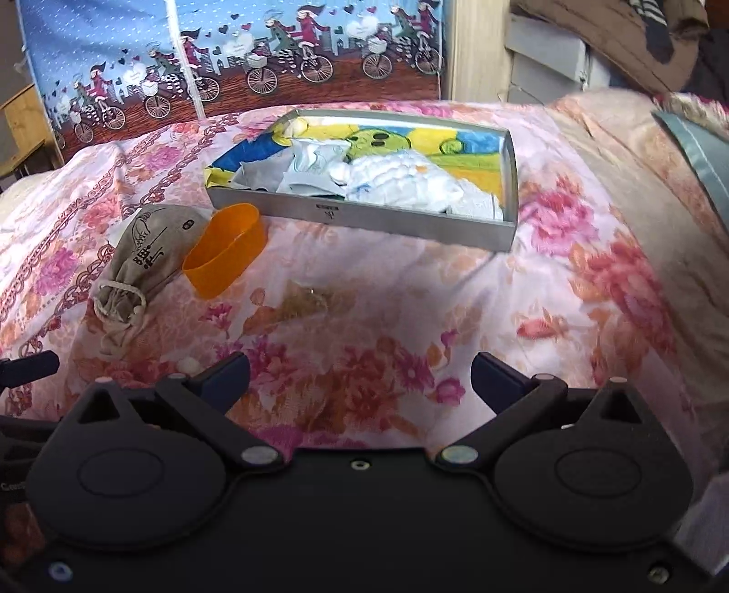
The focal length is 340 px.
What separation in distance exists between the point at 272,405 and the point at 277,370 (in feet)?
0.093

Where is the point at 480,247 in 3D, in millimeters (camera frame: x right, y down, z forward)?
(105, -41, 306)

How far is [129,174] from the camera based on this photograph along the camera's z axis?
476 millimetres

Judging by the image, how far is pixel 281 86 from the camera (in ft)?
2.956

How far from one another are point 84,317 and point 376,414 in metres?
0.321

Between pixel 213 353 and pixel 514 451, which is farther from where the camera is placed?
pixel 213 353

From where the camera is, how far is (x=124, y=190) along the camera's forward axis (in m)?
0.440

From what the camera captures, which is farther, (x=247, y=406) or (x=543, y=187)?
(x=543, y=187)

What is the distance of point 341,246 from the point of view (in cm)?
31.8

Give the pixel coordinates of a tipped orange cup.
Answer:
(225, 250)

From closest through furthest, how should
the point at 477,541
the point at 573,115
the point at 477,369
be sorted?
the point at 477,541
the point at 477,369
the point at 573,115

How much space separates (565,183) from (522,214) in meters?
0.126

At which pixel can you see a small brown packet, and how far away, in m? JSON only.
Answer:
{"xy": [305, 296], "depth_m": 0.285}

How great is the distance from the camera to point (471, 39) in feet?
2.759

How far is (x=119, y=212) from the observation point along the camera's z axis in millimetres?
396

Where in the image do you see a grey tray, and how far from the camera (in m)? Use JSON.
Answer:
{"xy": [364, 215], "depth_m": 0.320}

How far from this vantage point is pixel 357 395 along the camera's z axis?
0.738ft

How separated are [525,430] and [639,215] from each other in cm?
45.9

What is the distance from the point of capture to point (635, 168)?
440 millimetres

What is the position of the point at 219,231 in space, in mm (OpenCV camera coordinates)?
(-156, -63, 327)

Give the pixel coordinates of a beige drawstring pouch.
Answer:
(141,250)
